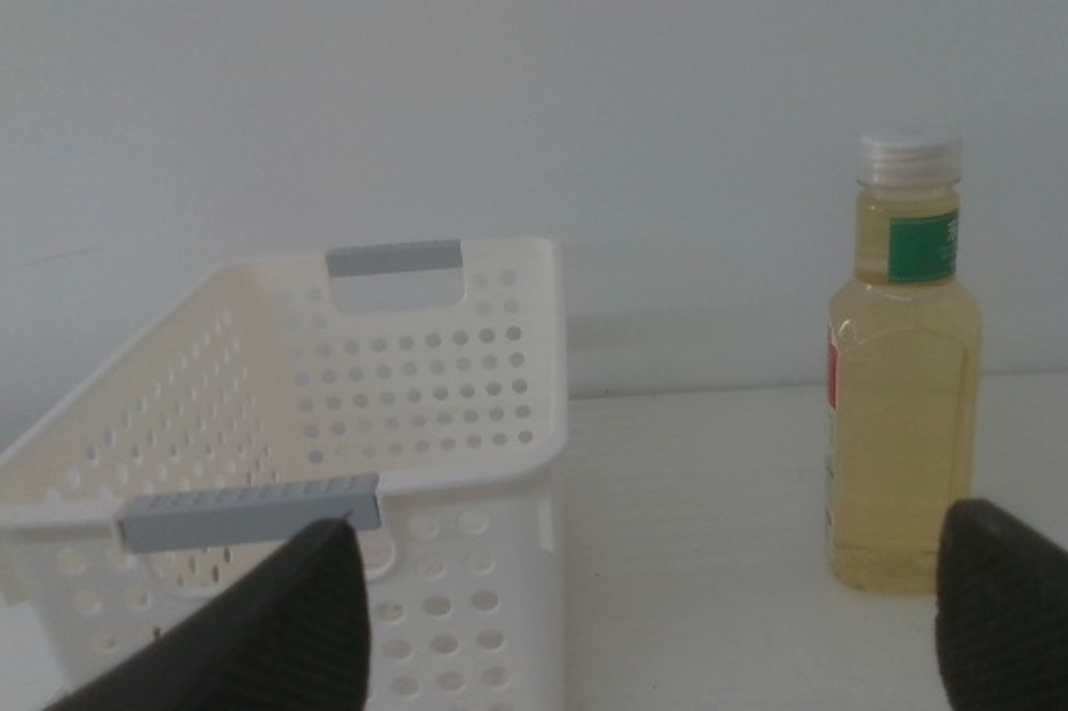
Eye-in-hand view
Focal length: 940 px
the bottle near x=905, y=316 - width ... 5.7 cm
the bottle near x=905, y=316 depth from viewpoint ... 36.2 cm
